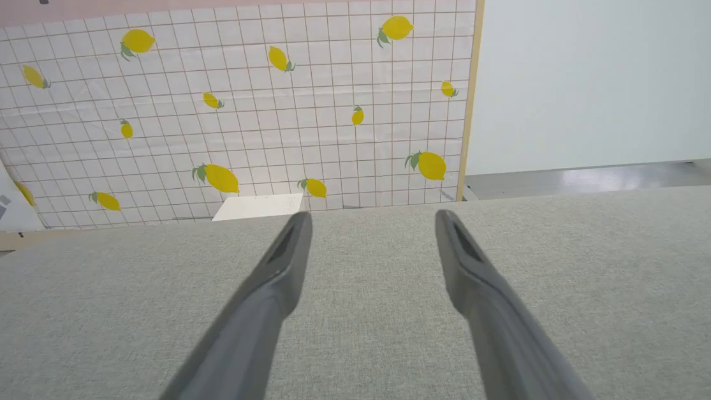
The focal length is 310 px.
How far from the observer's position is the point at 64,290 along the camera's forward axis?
28.1 centimetres

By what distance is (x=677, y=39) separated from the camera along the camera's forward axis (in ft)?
3.058

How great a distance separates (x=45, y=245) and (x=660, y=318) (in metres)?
0.620

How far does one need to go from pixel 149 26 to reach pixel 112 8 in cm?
8.3

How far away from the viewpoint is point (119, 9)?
66.8cm

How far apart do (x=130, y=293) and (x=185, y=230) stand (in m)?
0.108

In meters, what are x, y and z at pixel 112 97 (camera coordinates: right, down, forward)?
(-0.602, -0.255, 0.758)

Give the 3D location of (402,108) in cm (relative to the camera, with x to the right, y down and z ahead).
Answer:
(12.3, -24.2, 81.2)

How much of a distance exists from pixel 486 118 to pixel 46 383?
111.8 centimetres

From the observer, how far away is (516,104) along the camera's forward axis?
1.008m

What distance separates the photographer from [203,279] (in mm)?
279

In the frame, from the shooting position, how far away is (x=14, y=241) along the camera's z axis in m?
0.961

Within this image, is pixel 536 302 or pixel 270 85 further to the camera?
pixel 270 85

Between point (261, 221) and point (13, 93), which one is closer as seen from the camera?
point (261, 221)

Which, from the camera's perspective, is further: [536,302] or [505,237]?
[505,237]

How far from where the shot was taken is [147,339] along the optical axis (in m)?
0.224

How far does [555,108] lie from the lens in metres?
1.021
